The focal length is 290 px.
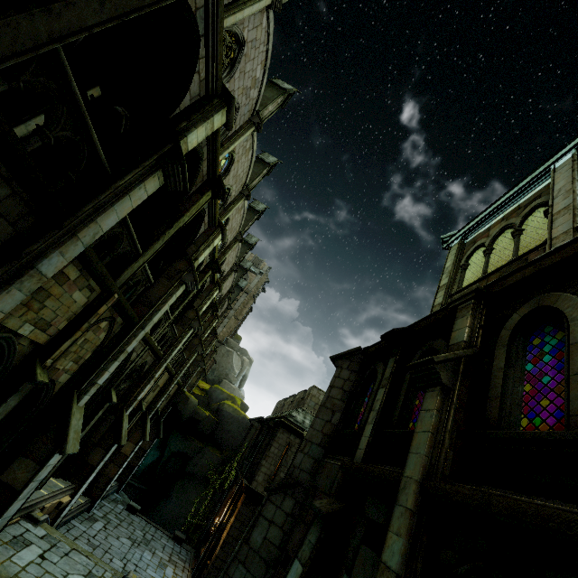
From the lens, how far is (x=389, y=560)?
3.56 m

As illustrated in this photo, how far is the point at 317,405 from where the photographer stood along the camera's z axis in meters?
22.4

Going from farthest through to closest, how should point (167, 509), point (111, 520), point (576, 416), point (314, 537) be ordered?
point (167, 509)
point (111, 520)
point (314, 537)
point (576, 416)

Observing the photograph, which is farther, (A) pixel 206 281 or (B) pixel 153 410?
(B) pixel 153 410

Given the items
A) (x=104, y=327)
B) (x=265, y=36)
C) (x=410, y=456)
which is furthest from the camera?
(x=265, y=36)

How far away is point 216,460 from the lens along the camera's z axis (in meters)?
28.1

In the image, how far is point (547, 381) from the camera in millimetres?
7305

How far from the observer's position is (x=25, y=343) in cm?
668

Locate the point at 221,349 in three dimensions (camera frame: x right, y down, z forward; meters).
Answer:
(-9.89, 8.96, 42.47)

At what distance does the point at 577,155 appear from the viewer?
7.22m

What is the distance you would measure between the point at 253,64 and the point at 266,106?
3.25 m

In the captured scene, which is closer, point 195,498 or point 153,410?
point 153,410

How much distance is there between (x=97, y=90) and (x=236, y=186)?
13658mm

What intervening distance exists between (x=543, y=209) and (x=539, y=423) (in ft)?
20.4

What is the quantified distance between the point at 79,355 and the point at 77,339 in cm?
149

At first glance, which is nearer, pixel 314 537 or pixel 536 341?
pixel 536 341

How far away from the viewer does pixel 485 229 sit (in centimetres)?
968

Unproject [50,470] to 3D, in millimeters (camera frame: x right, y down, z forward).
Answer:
(-7362, 5580, 8906)

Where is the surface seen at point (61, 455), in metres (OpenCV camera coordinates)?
(-7.15, 5.24, 9.09)

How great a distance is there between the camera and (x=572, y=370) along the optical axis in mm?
3297

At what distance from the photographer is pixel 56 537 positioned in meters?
9.45

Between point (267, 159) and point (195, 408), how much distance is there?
79.3ft

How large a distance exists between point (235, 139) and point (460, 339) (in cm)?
1571
